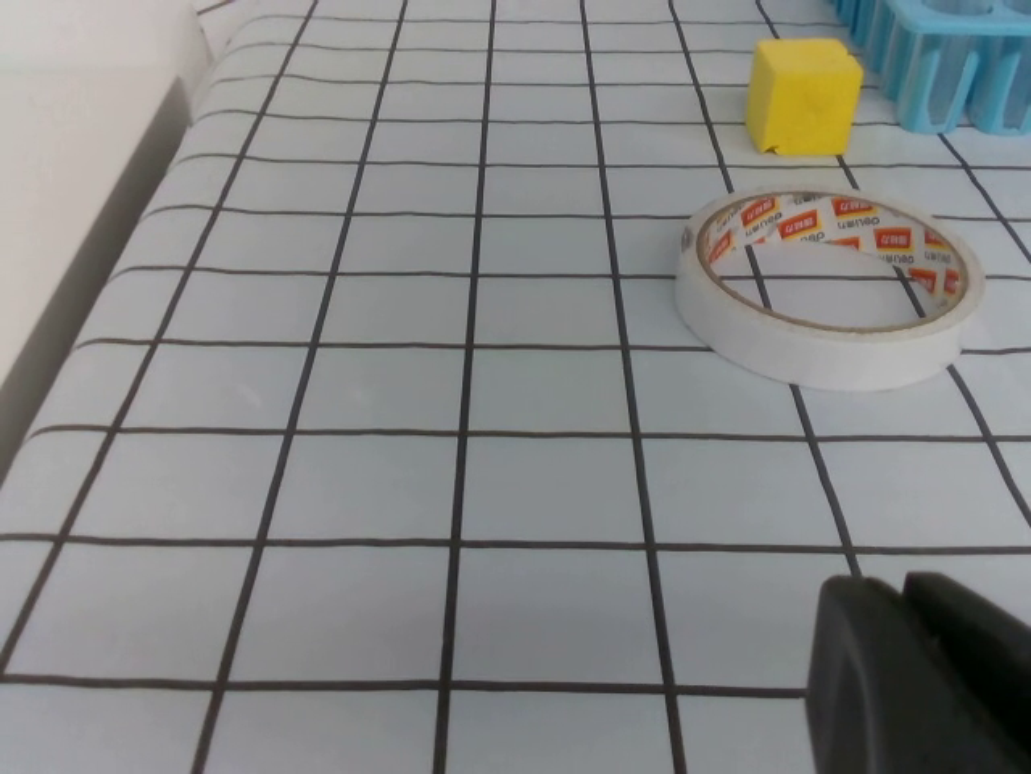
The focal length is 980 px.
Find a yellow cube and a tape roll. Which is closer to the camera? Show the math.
Yellow cube: at (803, 89), depth: about 40.3 cm
Tape roll: at (775, 345), depth: about 29.7 cm
Compare the depths: 29.7 < 40.3
Closer: tape roll
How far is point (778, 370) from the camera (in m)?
0.301
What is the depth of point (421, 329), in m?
0.323
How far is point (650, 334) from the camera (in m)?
0.322
